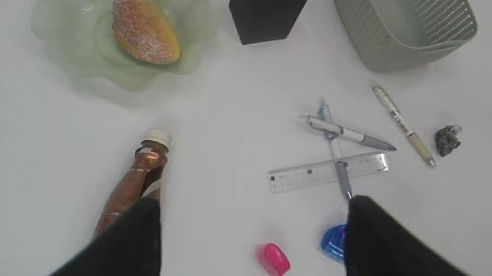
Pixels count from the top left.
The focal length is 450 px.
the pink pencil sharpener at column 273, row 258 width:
4 cm.
